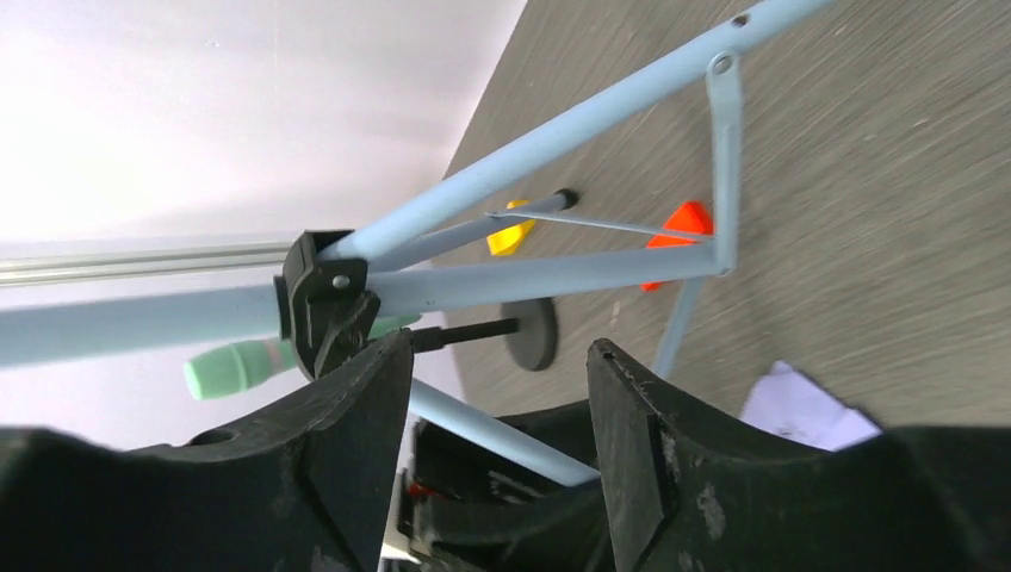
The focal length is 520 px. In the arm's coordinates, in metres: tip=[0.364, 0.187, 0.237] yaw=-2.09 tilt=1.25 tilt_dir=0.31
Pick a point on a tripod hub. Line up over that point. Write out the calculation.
Tripod hub: pixel (316, 298)
Where the gripper would land: (925, 290)
Error right in the image ≈ -0.058 m
Error up in the image ≈ 0.006 m
Image right, in the arm's axes = (cos(yaw), sin(yaw)) = (cos(-2.09), sin(-2.09)) = (-0.496, -0.868)
Image up, in the arm's axes = (-sin(yaw), cos(yaw)) = (0.868, -0.496)
Move = error right × image right + error up × image up = -0.058 × (-0.496, -0.868) + 0.006 × (0.868, -0.496) = (0.034, 0.047) m
Goal = tip + move = (0.364, 0.187) + (0.034, 0.047) = (0.398, 0.234) m
Distance to move = √(0.034² + 0.047²) = 0.058 m
Lined up already (within 0.02 m)? 0.058 ≥ 0.02, so no
